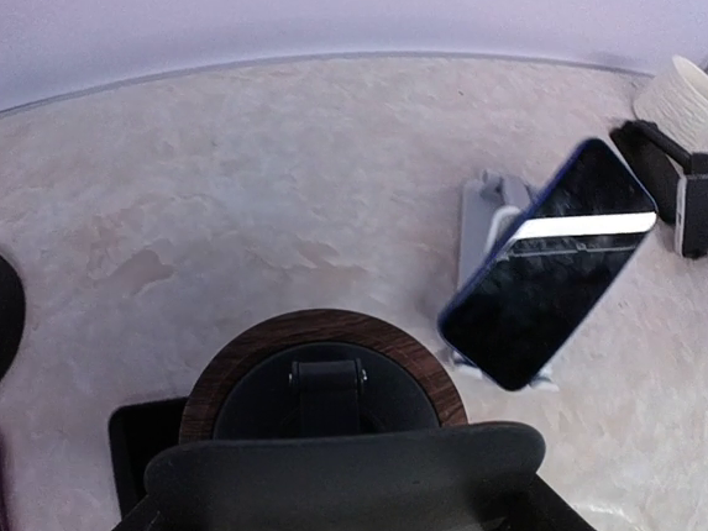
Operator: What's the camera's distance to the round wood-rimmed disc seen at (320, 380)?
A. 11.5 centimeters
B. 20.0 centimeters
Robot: A
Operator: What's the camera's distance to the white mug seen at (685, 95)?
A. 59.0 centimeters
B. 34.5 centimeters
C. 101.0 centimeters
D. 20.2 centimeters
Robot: B
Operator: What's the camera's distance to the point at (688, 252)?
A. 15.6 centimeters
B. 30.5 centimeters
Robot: B
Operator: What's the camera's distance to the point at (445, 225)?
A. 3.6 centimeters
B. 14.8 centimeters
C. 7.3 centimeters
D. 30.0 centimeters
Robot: D
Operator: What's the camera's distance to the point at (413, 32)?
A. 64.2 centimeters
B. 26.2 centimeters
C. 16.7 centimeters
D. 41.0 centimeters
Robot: D
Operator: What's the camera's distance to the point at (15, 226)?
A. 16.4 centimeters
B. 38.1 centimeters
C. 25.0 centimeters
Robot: C
